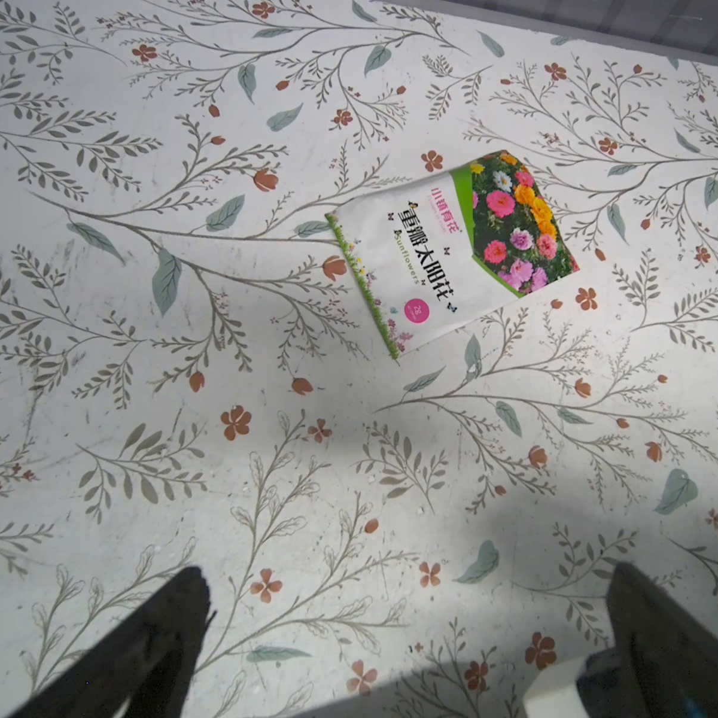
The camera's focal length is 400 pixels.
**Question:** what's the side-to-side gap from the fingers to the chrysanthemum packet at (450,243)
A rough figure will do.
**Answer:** 34 mm to the right

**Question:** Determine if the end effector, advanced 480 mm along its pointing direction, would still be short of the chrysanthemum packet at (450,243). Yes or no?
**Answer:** no

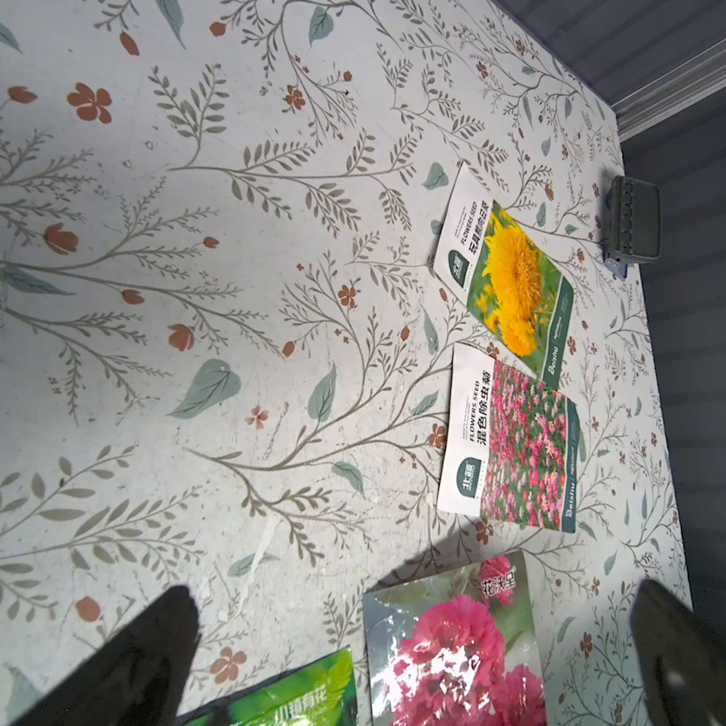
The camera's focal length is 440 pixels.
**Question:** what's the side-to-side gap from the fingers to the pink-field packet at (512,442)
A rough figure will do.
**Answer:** 84 mm to the right

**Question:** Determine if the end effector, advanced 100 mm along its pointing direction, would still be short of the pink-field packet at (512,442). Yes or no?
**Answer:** yes

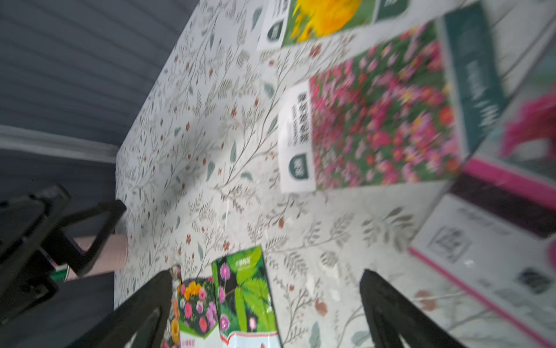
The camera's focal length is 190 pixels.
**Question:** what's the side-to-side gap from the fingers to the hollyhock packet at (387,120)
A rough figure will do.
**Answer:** 97 mm to the right

